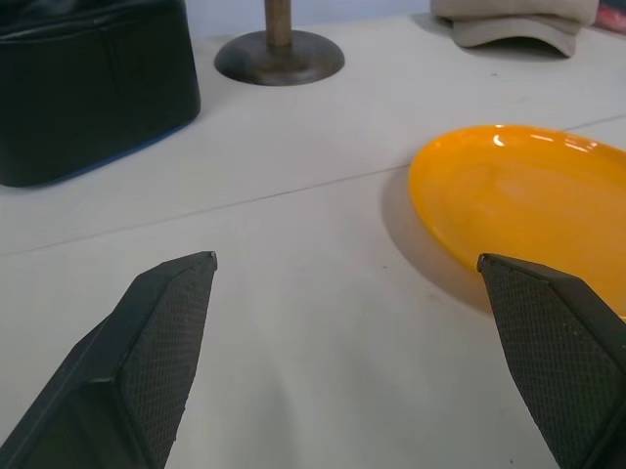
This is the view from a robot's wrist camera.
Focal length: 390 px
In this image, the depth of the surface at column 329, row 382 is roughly 189 mm.
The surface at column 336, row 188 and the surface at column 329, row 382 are 161 mm apart.
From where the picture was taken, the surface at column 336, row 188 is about 306 mm away.
